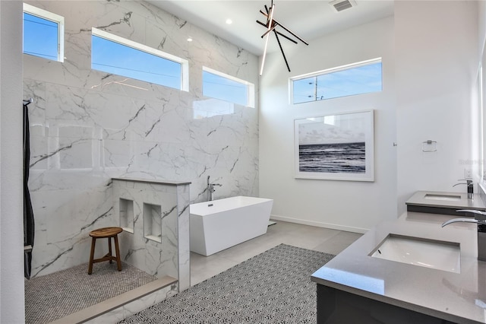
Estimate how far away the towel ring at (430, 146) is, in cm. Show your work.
Endpoints: (421, 146), (437, 146)
Physical size ≈ 19.7 cm
Size in the image = 437 − 421 = 16 px
Focal length ≈ 270 px
Depth = focal length × physical size ÷ size in the image = 270 × 19.7 ÷ 16 = 332.4 cm
